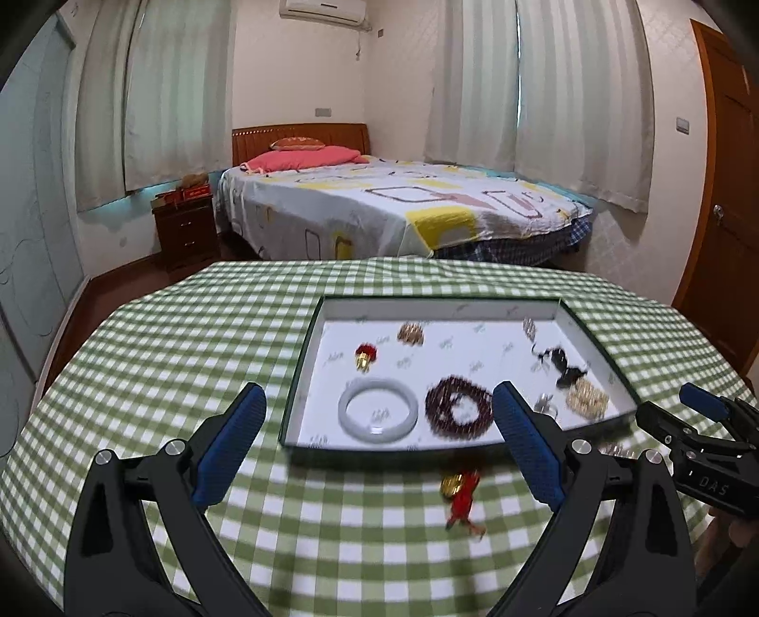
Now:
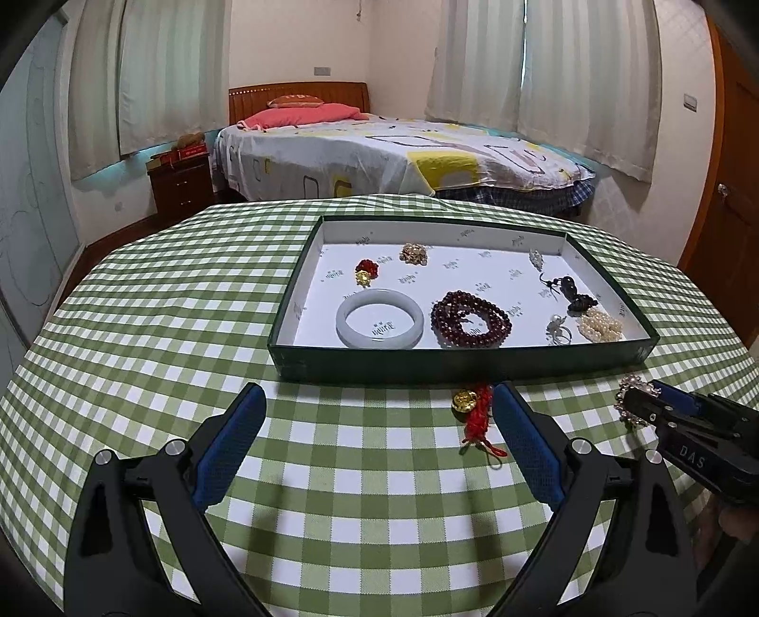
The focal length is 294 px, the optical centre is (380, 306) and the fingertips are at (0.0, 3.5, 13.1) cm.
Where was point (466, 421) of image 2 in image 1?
[452, 503]
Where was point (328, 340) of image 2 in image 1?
[331, 428]
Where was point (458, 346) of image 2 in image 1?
[449, 433]
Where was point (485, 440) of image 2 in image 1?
[468, 519]
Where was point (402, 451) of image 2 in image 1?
[396, 528]
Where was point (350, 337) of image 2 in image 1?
[351, 425]
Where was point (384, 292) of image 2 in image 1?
[382, 380]
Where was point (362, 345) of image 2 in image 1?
[361, 434]
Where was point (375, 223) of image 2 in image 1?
[374, 303]
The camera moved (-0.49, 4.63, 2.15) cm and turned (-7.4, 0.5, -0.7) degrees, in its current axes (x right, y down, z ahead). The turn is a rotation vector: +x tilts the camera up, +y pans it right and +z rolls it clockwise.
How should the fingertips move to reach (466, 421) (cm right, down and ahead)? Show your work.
Same point in image 1: (452, 503)
Lens distortion: too large to triangulate
Depth by eye ≈ 16.9 cm
Right of the camera ≈ 5.5 cm
Down from the camera ≈ 7.3 cm
From the fingertips = (right, down, depth) - fingertips = (5.5, 7.3, 16.9) - (0.0, 3.5, 13.1) = (5.5, 3.8, 3.8) cm
Between the fingers? no
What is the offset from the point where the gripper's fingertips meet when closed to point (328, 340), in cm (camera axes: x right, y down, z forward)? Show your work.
Same point in image 1: (331, 428)
Lens distortion: too large to triangulate
Depth by eye ≈ 22.1 cm
Right of the camera = (x - centre x) × depth / focal length = (328 - 380) × 22.1 / 294 = -3.9 cm
Down from the camera = (y - centre y) × depth / focal length = (340 - 306) × 22.1 / 294 = 2.6 cm
From the fingertips = (right, down, depth) - fingertips = (-3.9, 2.6, 22.1) - (0.0, 3.5, 13.1) = (-3.9, -0.9, 9.0) cm
Between the fingers? no
